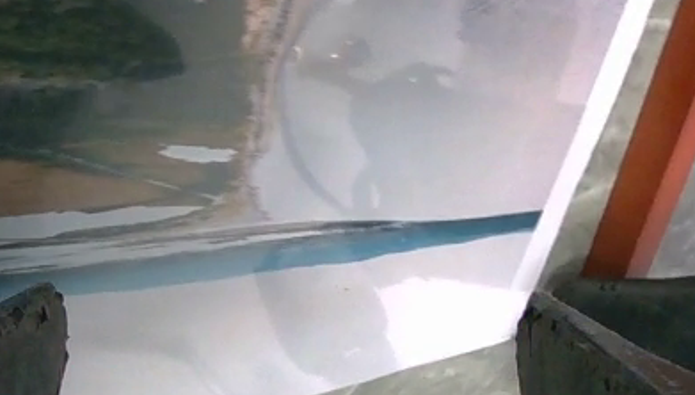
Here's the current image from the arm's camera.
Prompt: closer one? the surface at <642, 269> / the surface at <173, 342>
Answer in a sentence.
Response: Of the surface at <642, 269> and the surface at <173, 342>, nearest the camera position is the surface at <173, 342>.

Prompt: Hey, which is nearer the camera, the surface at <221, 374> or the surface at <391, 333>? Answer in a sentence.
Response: Comparing the surface at <221, 374> with the surface at <391, 333>, the nearer to the camera is the surface at <221, 374>.

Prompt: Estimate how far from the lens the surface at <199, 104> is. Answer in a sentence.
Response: From where the picture was taken, the surface at <199, 104> is about 17.4 centimeters away.

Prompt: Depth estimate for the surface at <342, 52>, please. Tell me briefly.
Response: The surface at <342, 52> sits 19.3 centimeters from the camera.

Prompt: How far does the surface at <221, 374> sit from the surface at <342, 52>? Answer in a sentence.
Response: From the surface at <342, 52> to the surface at <221, 374> it is 10.0 centimeters.

